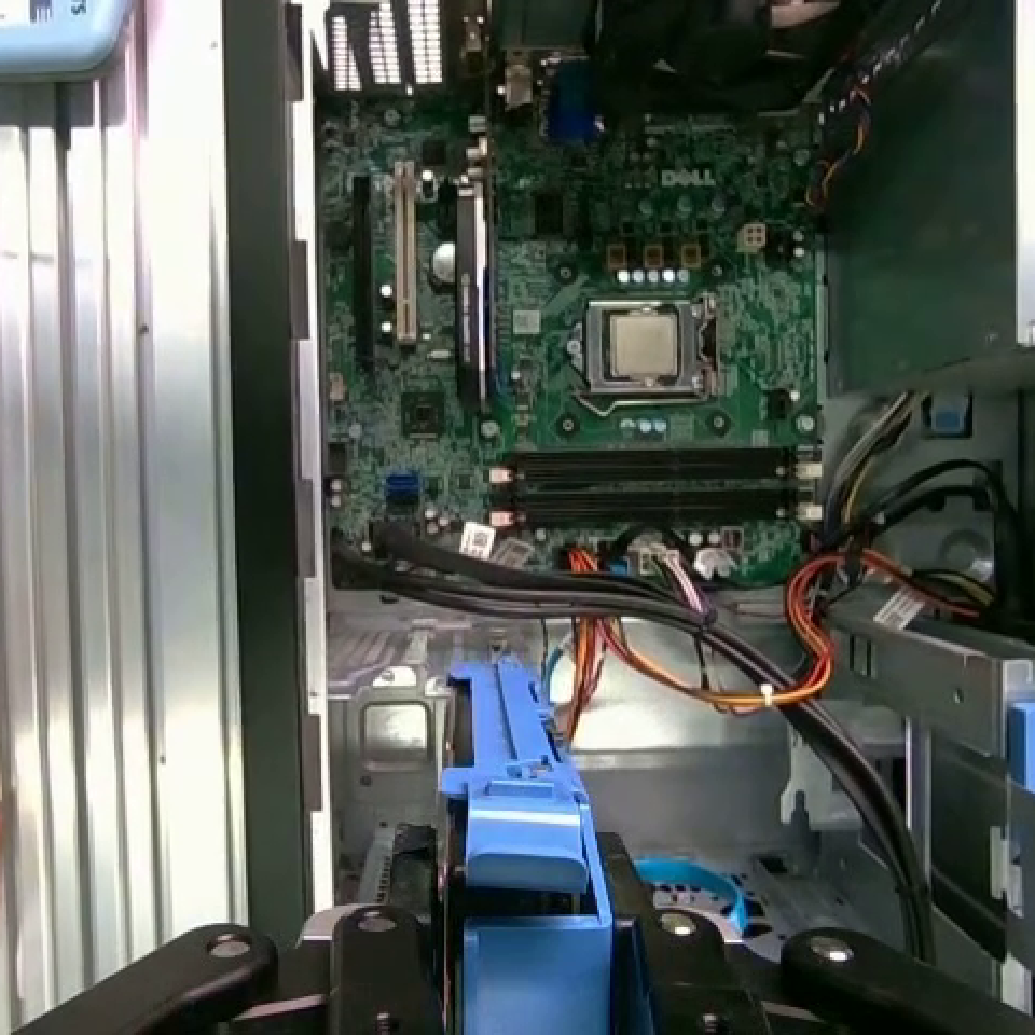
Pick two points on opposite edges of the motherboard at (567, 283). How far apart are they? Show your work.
Real size ≈ 22.2 cm
Edge pixels: (564, 544), (571, 65)
Apparent size = √((571 - 564)² + (544 - 65)²) = 479 px
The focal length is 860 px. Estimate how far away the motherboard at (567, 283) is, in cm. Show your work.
Distance from the camera = focal length · real size / apparent size = 860 · 22.2 / 479 = 39.9 cm
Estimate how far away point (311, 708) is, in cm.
27.5
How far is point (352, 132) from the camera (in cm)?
41.7
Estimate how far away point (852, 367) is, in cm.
40.4
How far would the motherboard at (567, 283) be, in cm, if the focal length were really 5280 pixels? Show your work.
Distance from the camera = focal length · real size / apparent size = 5280 · 22.2 / 479 = 244.7 cm
